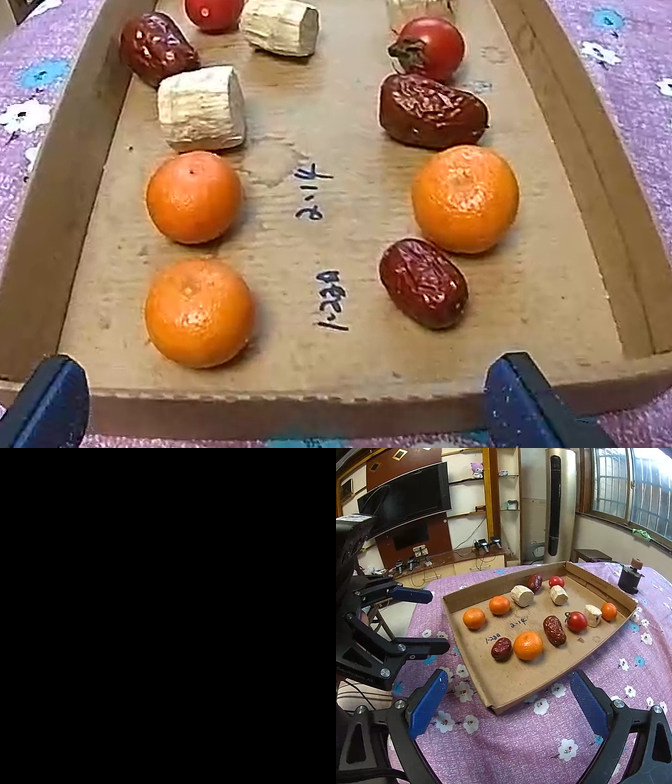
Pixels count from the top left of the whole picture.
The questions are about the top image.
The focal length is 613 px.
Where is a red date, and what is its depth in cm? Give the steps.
Position in the image: (159, 49)
Edges: (130, 69), (181, 31)
Span in pixels = √((181 − 130)² + (69 − 31)²) = 64 px
Physical span ≈ 3.0 cm
Depth = focal length × physical span ÷ span in pixels = 613 × 3.0 ÷ 64 = 28.7 cm
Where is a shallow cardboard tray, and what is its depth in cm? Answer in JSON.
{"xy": [603, 164], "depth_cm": 20.3}
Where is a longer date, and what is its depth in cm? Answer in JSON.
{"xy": [432, 111], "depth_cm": 22.8}
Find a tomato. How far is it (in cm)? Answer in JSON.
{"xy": [214, 2], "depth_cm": 29.6}
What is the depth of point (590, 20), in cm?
30.5
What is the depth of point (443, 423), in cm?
15.9
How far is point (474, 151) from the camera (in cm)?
20.0
